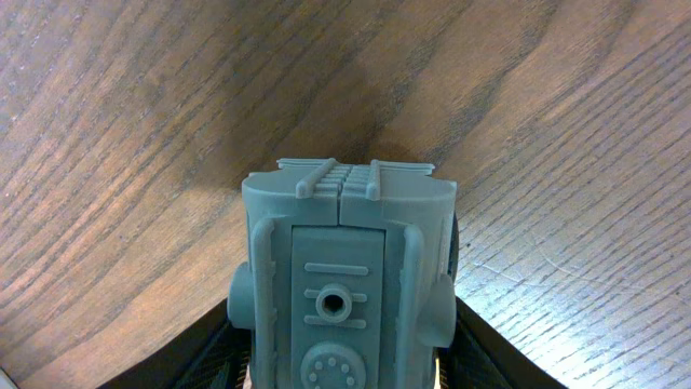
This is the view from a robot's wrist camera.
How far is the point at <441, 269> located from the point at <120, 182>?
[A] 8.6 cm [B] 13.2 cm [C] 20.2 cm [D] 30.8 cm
B
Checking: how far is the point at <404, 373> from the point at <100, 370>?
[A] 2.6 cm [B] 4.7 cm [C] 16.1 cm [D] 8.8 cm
C
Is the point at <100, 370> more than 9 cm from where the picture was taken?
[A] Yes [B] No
A
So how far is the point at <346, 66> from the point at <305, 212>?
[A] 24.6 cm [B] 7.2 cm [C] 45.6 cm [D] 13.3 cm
B
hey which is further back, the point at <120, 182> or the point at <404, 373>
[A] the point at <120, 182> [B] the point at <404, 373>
A
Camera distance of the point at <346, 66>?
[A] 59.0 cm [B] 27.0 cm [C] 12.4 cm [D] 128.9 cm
C
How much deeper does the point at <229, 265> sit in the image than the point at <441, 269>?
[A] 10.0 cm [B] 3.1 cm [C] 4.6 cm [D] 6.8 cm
D
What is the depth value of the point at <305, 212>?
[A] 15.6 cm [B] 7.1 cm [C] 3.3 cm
B
